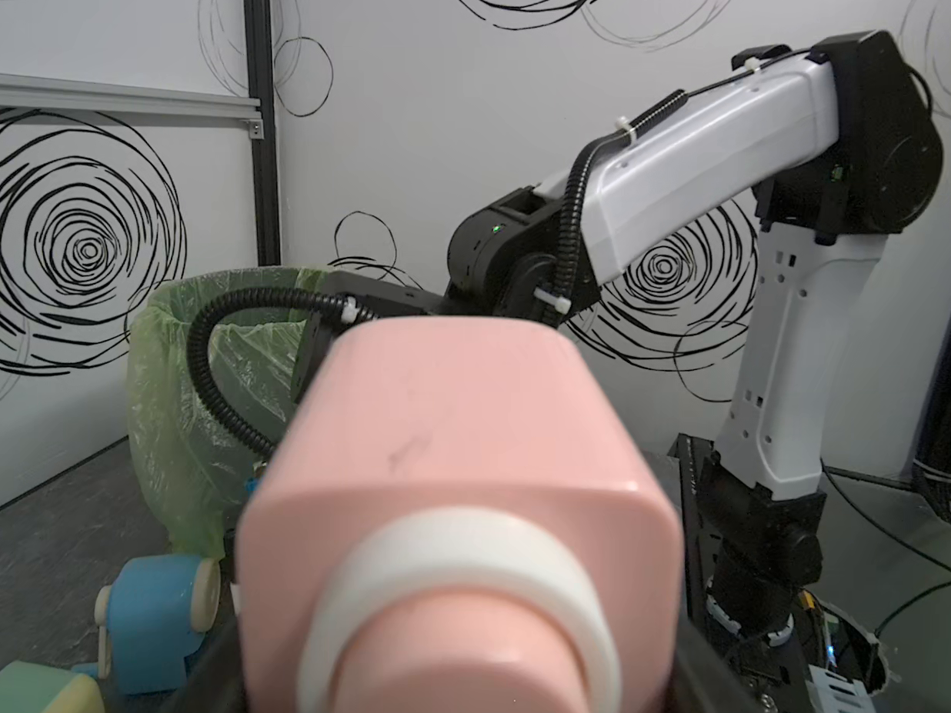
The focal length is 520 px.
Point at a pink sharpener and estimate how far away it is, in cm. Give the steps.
Position in the image: (459, 535)
Edges: (238, 533), (680, 533)
Size in pixels = 680 − 238 = 442 px
Real size ≈ 5.5 cm
Distance from the camera = focal length × real size / size in pixels = 520 × 5.5 / 442 = 6.5 cm
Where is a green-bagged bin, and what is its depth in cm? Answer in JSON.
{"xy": [192, 465], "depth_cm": 39.0}
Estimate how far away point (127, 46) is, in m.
0.67
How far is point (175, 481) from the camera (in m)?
0.40
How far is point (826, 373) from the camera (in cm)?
38.5
